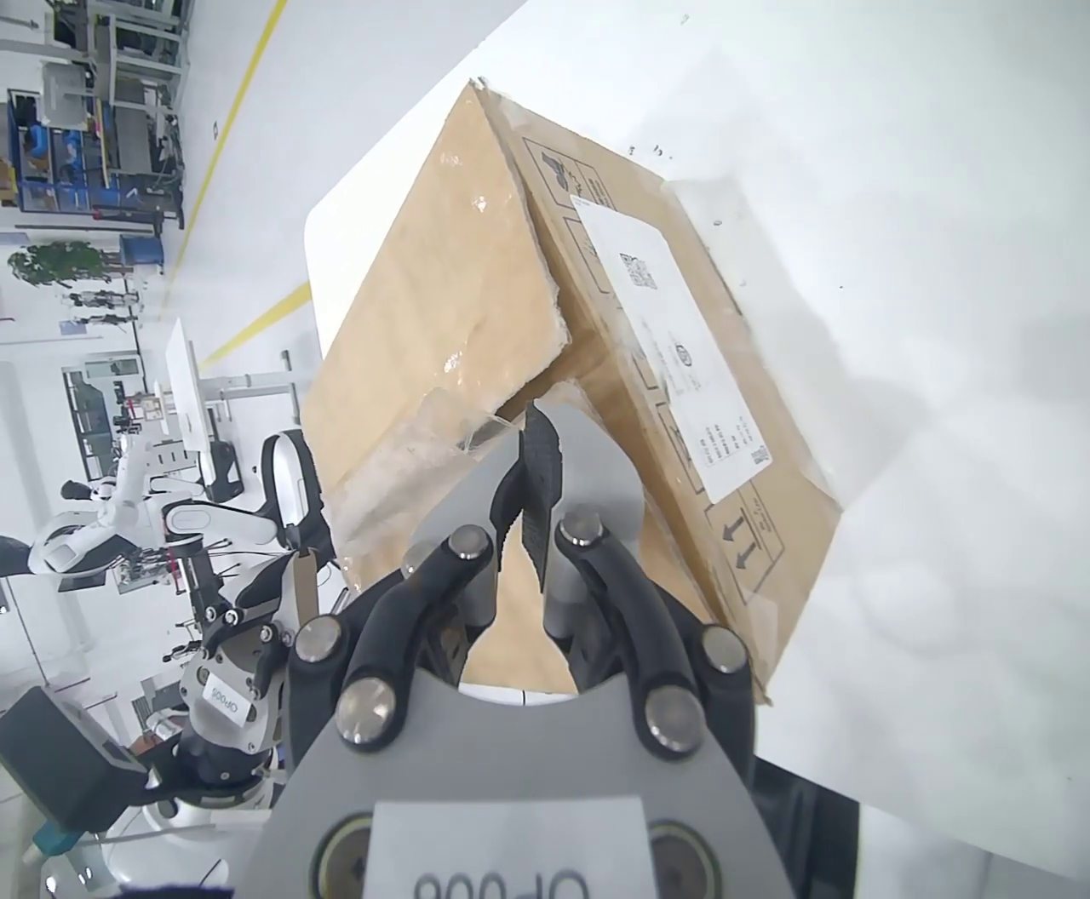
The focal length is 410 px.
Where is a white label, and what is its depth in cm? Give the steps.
Position in the image: (674, 342)
Endpoints: (616, 211), (743, 484)
Span in the image = √((743 − 616)² + (484 − 211)²) = 301 px
True span ≈ 13.0 cm
Depth = focal length × true span / span in the image = 410 × 13.0 / 301 = 17.7 cm
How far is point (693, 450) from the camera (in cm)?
14.6
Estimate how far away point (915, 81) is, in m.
0.165
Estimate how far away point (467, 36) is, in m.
1.115
